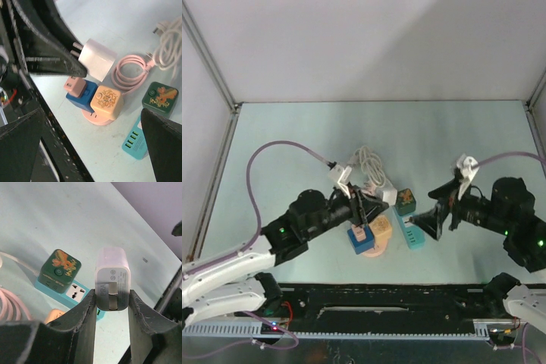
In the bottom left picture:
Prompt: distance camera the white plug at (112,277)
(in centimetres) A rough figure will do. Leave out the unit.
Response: 12

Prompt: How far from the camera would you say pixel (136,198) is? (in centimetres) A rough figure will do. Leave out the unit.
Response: 69

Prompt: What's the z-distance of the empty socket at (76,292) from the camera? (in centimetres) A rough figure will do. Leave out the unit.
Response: 36

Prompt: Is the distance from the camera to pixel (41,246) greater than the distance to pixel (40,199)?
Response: nope

